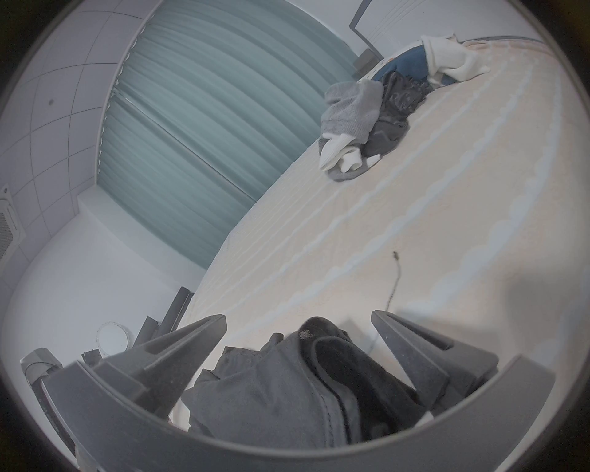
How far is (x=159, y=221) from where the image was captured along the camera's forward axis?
1.884 metres

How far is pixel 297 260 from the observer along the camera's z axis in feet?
0.807

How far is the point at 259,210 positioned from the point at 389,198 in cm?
79.3

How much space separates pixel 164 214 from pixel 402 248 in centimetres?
255.9

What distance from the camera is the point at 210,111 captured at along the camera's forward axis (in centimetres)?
113.7

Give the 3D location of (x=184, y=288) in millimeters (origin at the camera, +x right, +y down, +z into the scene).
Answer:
(-1641, 770, 2021)

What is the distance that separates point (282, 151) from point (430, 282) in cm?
154.2

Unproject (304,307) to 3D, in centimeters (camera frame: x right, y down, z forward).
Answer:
(1.1, 8.1, 17.3)

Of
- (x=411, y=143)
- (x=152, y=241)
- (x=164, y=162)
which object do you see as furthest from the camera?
(x=152, y=241)

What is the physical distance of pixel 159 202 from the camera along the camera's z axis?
5.604ft

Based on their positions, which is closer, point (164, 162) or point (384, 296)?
point (384, 296)

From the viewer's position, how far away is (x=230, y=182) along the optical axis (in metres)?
1.563

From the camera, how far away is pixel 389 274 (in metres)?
0.119

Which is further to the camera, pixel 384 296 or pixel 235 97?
pixel 235 97

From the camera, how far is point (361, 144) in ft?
0.761

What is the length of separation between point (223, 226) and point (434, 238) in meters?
2.074

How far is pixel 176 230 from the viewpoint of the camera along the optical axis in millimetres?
1972

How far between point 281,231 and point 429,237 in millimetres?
314

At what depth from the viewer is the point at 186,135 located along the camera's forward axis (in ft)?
4.102

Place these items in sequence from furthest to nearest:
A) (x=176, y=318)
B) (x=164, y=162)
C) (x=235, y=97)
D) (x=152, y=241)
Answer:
(x=152, y=241) → (x=176, y=318) → (x=164, y=162) → (x=235, y=97)

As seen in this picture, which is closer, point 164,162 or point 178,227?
point 164,162

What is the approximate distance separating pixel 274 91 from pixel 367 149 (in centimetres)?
138.6

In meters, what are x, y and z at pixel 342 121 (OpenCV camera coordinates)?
(0.076, -0.182, 0.214)
